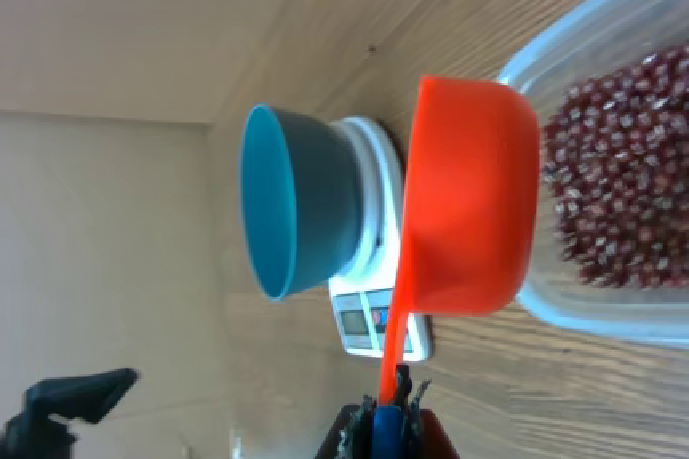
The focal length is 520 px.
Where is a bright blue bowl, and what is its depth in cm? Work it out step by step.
Position in the image: (299, 168)
Opposite edges: (300, 114), (300, 290)
Apparent span = 290 − 114 = 176 px
Actual span ≈ 13.9 cm
Distance = focal length × actual span ÷ apparent span = 520 × 13.9 ÷ 176 = 41.1 cm
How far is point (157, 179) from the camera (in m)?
1.131
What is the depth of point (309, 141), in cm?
39.6
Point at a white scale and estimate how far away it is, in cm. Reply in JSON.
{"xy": [363, 280], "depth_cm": 47.3}
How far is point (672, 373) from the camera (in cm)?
24.3
